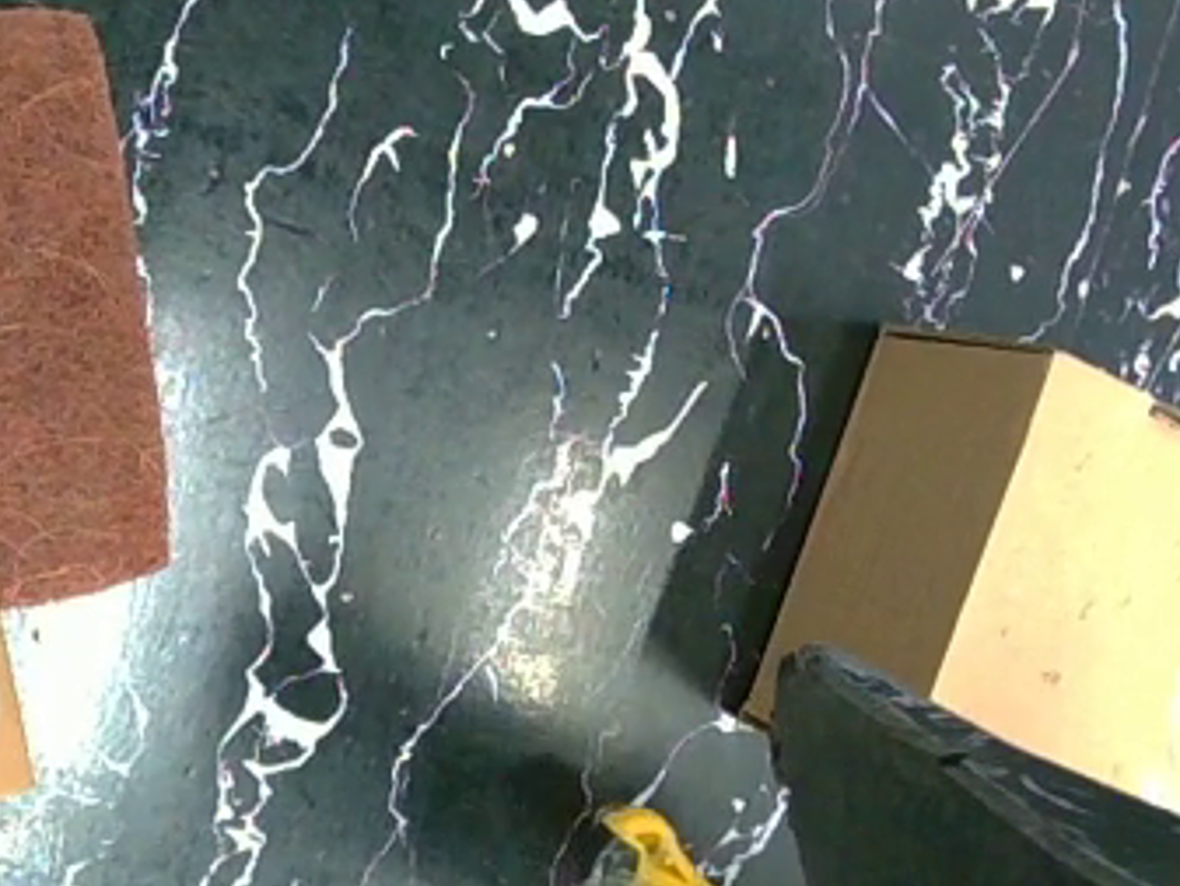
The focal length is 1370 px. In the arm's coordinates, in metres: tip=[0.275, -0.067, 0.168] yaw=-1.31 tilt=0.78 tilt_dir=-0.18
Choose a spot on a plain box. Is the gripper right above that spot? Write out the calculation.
Plain box: pixel (1052, 551)
Where the gripper would land: (154, 496)
Gap right in the picture ~ 0.213 m
Gap up in the picture ~ -0.026 m
Picture right, in the arm's axes = (cos(yaw), sin(yaw)) = (cos(-1.31), sin(-1.31)) = (0.258, -0.966)
Picture up, in the arm's axes = (-sin(yaw), cos(yaw)) = (0.966, 0.258)
Move = gap right * picture right + gap up * picture up = 0.213 * (0.258, -0.966) + (-0.026) * (0.966, 0.258) = (0.030, -0.212) m
Goal = tip + move = (0.275, -0.067) + (0.030, -0.212) = (0.305, -0.279) m
Distance to move = sqrt(0.030**2 + (-0.212)**2) = 0.214 m
Lined up (within 0.02 m)? 0.214 >= 0.02, so no
